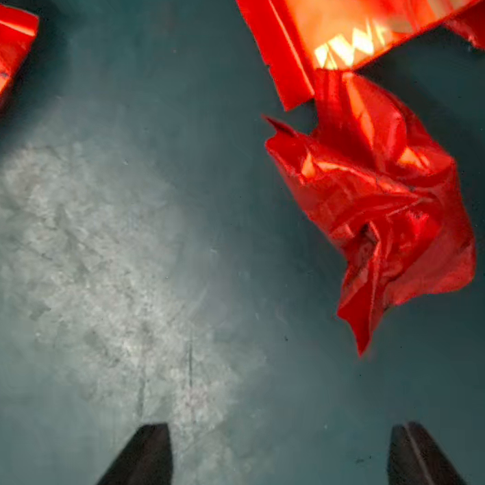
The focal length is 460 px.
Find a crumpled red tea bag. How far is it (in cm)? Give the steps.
Pixel: (379, 201)
Edges: (325, 73), (421, 294)
Size in pixels = sqrt((421 - 325)^2 + (294 - 73)^2) = 241 px
Actual size: about 7.6 cm
Distance = focal length * actual size / size in pixels = 460 * 7.6 / 241 = 14.5 cm
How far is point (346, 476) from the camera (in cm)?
18.9
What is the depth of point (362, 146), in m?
0.144
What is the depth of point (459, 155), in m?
0.180
